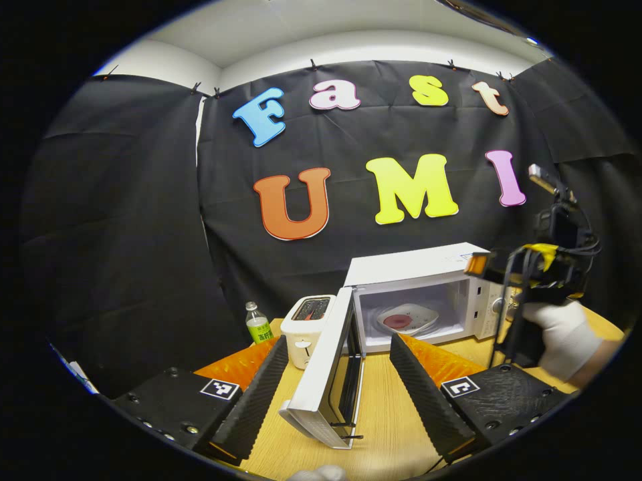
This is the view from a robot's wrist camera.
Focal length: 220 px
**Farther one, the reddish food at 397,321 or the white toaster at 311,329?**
reddish food

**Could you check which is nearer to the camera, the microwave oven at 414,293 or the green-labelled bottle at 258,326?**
green-labelled bottle

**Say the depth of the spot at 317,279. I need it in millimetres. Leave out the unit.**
802

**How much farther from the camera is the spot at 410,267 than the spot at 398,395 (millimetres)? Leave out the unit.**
159

